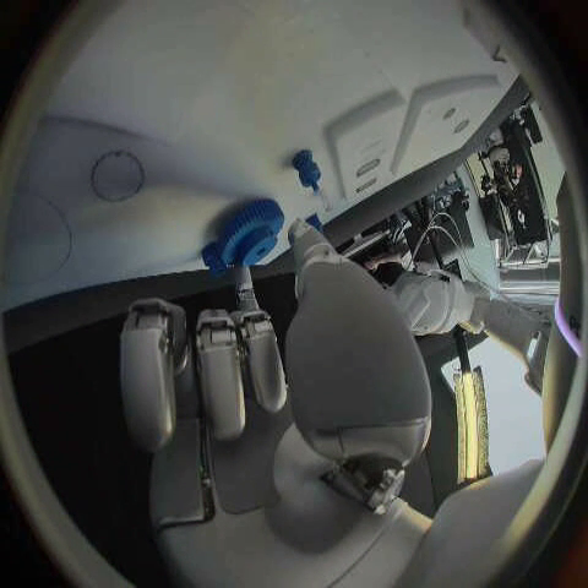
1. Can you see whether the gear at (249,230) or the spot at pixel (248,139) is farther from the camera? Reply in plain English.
I think the gear at (249,230).
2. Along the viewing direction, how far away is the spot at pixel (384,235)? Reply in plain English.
Close to 128.5 centimetres.
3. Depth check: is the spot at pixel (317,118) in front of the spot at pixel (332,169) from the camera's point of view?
yep
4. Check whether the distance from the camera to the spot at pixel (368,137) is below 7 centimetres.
nope
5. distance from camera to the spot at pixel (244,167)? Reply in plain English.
The depth is 8.0 centimetres.
